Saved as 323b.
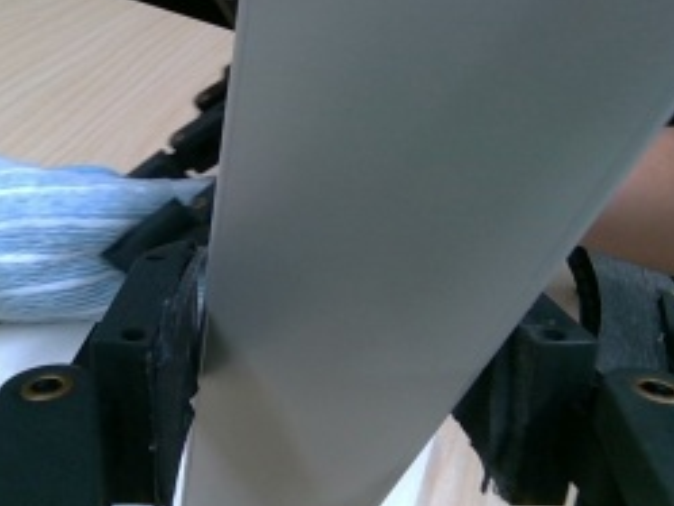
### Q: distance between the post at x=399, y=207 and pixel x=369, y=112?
1.2 cm

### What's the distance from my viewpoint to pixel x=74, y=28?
43.8 cm

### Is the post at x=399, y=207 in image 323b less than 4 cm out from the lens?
no

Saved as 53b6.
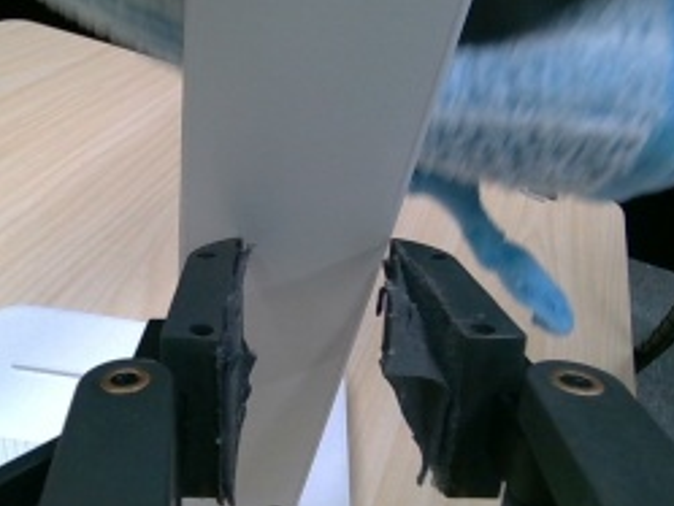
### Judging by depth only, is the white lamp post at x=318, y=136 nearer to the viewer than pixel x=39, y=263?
yes

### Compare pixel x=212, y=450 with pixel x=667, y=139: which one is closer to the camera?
pixel x=212, y=450

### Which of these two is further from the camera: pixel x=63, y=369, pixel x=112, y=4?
pixel x=63, y=369

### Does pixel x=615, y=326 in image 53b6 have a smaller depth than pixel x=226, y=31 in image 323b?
yes

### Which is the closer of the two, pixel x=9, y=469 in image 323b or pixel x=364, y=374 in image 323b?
pixel x=9, y=469 in image 323b

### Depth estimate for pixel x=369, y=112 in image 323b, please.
6.3 cm

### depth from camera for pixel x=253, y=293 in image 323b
8.3 cm

